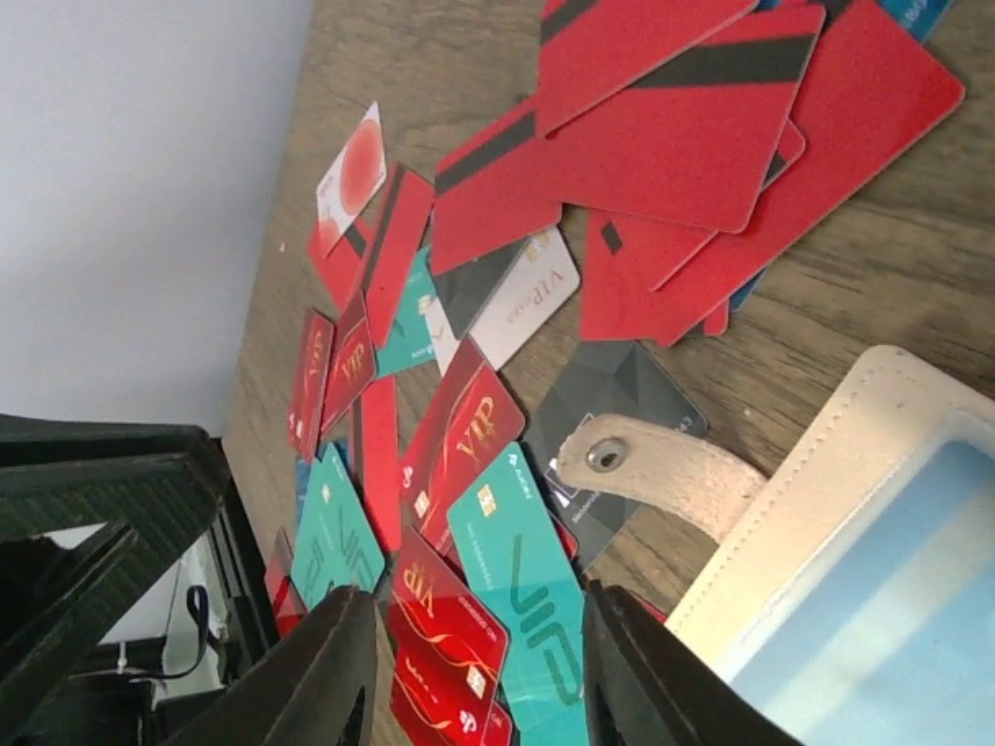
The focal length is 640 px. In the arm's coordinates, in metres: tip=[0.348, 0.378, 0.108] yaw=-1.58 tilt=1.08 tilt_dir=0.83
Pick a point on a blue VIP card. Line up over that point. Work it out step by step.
Blue VIP card: at (513, 557)
Where the gripper would land: (776, 588)
Gap right in the image ≈ -0.102 m
Gap up in the image ≈ 0.002 m
Image right, in the arm's axes = (cos(yaw), sin(yaw)) = (cos(-1.58), sin(-1.58)) = (-0.009, -1.000)
Image up, in the arm's axes = (-sin(yaw), cos(yaw)) = (1.000, -0.009)
Move = gap right · image right + gap up · image up = -0.102 · (-0.009, -1.000) + 0.002 · (1.000, -0.009) = (0.003, 0.102) m
New position = tip + move = (0.348, 0.378) + (0.003, 0.102) = (0.351, 0.480) m
Distance to move = √(0.003² + 0.102²) = 0.102 m
Lined up to begin with (within 0.02 m)? 0.102 ≥ 0.02, so no
